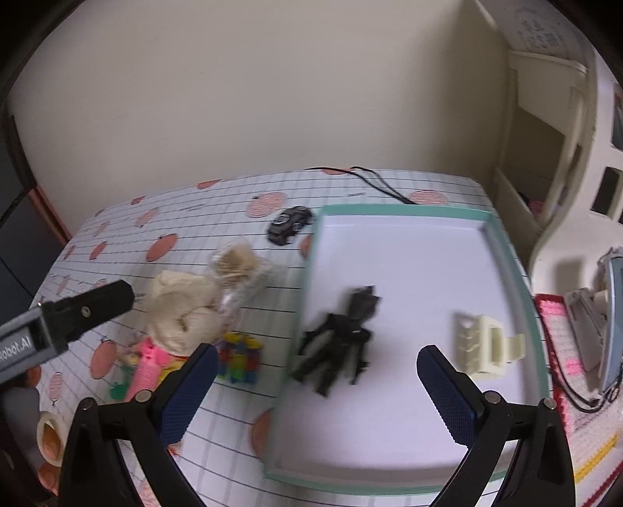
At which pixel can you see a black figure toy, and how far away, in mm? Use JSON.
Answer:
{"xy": [339, 335], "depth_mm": 175}

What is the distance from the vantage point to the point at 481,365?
0.131 metres

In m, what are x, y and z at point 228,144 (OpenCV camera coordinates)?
(-0.178, -0.268, 0.419)

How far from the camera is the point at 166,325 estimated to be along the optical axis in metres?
0.196

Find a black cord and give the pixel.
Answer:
(404, 198)

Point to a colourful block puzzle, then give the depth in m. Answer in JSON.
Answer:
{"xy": [238, 359], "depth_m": 0.168}

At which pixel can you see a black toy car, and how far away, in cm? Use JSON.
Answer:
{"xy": [290, 224], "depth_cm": 27.3}

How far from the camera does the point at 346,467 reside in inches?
5.04

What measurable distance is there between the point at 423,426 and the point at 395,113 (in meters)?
0.440

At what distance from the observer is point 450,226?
0.255 metres

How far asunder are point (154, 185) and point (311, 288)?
576 millimetres

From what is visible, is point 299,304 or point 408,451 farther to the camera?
point 299,304

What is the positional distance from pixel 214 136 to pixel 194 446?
1.695 ft

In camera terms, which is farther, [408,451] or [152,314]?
[152,314]

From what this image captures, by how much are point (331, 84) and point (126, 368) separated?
1.666 feet

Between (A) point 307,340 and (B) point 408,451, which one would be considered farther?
(A) point 307,340

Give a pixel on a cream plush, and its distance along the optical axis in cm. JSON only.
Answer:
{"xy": [183, 312], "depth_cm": 20.6}

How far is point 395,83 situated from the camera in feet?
0.942

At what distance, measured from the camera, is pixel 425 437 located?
0.435 ft

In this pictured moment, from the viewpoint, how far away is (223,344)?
0.174 m

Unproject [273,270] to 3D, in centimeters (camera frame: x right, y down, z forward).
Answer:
(-4.2, -0.4, 24.4)

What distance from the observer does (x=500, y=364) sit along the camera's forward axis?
133mm
